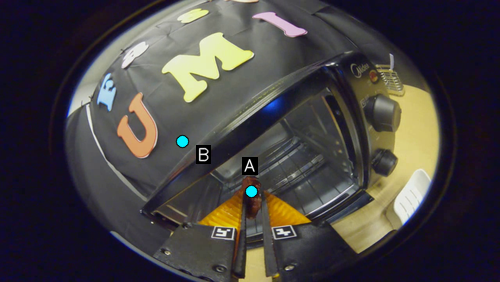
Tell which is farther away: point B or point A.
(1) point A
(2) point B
2
